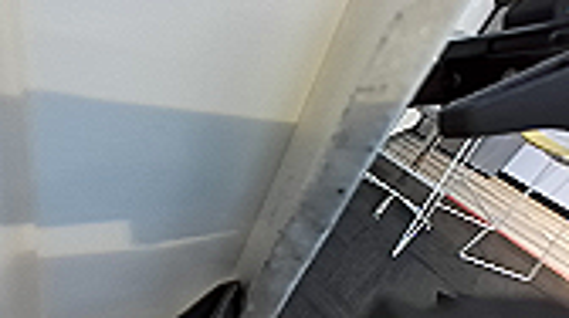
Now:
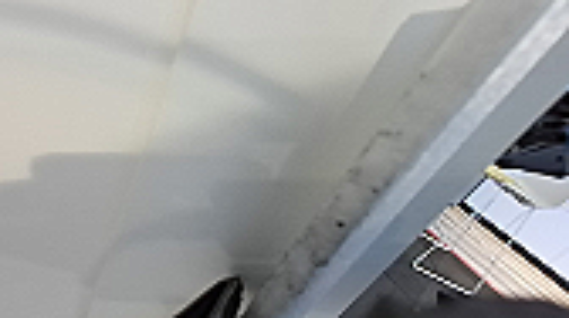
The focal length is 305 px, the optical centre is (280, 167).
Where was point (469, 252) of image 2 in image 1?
[520, 230]
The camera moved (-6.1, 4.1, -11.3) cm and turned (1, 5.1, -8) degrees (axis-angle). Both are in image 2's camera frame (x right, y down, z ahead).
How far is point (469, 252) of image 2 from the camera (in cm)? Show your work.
In image 1: (520, 230)
Lens distortion: small
Without the rotation = (520, 230) rotated by (-1, -5.1, 8) degrees = (469, 261)
Shift in y = 261 - 252 = 9 px, too small to triangulate
Depth by eye: about 253.2 cm
